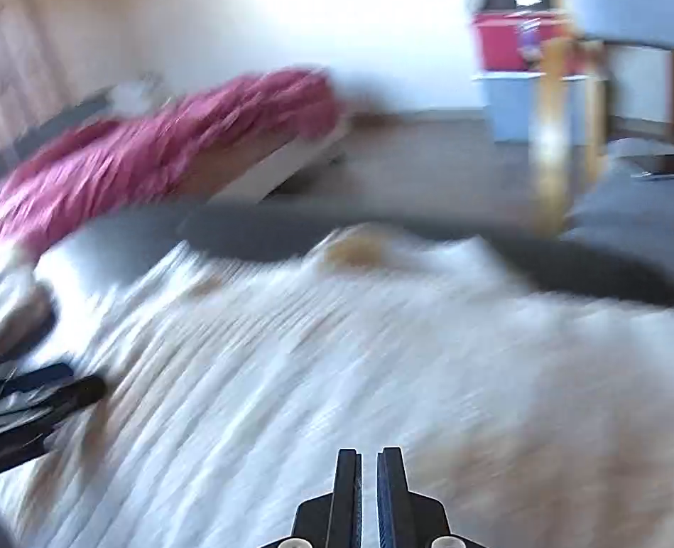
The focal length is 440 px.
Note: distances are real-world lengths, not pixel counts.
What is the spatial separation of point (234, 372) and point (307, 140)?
1.73 metres

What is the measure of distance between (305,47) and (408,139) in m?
0.98

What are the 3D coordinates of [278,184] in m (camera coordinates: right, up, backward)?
(-0.234, 0.361, -1.714)

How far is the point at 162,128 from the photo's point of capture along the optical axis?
1.34m

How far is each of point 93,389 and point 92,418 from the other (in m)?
0.02

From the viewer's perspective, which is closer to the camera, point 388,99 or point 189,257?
point 189,257

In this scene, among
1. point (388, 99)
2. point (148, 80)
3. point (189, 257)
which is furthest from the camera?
point (148, 80)

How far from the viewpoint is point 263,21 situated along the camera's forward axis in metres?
2.50

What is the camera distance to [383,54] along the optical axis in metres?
2.31

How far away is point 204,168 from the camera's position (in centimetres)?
135.6

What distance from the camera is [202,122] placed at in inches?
53.64

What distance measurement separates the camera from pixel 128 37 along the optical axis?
9.589 feet

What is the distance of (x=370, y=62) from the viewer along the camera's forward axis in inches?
93.49

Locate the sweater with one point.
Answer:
[442,357]

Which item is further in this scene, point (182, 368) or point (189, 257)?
point (189, 257)

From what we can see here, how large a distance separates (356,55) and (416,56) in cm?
37.4

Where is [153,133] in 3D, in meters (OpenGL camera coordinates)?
(-0.594, 0.474, -1.290)

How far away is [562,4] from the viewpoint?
614 mm
